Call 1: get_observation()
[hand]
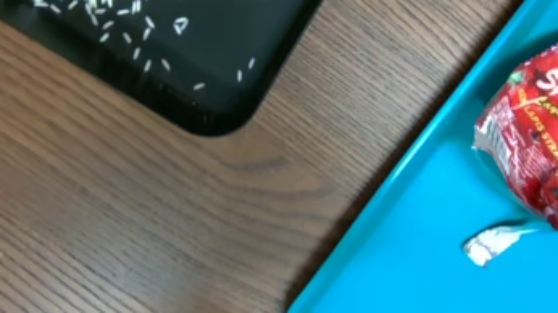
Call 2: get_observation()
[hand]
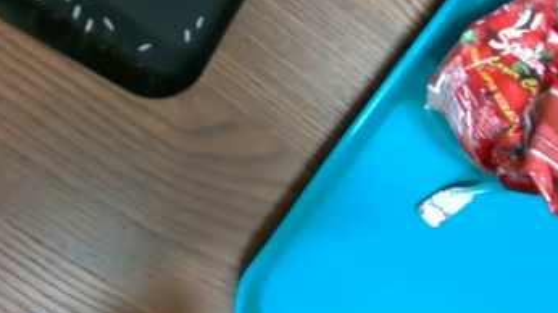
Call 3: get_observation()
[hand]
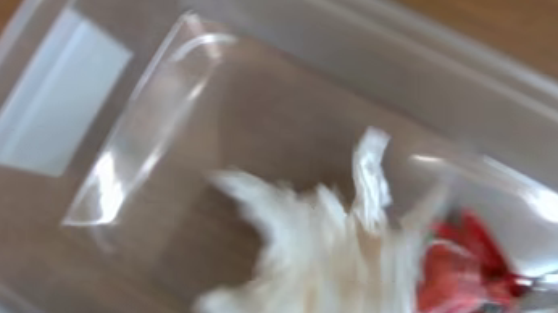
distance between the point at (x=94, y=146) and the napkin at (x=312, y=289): 15 centimeters
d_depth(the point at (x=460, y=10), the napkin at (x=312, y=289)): 5 centimeters
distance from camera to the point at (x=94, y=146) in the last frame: 31 centimeters
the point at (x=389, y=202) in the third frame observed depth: 29 centimeters
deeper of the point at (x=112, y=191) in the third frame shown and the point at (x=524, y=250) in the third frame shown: the point at (x=112, y=191) in the third frame shown
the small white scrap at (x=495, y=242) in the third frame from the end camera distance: 30 centimeters
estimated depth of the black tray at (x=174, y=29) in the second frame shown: 28 centimeters
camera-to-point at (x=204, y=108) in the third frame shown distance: 32 centimeters
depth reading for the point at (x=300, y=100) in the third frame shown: 31 centimeters
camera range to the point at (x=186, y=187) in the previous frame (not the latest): 30 centimeters
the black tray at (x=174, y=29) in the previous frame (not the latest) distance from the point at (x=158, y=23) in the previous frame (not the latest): 1 centimeter
